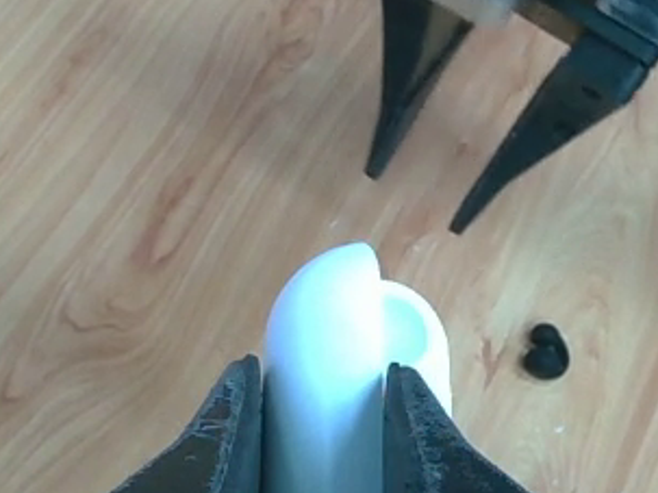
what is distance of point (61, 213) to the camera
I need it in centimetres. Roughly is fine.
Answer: 42 centimetres
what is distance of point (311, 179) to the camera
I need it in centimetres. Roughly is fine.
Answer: 45 centimetres
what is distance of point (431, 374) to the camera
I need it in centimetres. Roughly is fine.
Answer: 16 centimetres
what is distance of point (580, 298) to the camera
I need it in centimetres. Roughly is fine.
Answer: 46 centimetres
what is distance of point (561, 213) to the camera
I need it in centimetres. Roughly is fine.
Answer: 48 centimetres
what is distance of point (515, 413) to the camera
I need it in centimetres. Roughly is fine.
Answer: 42 centimetres
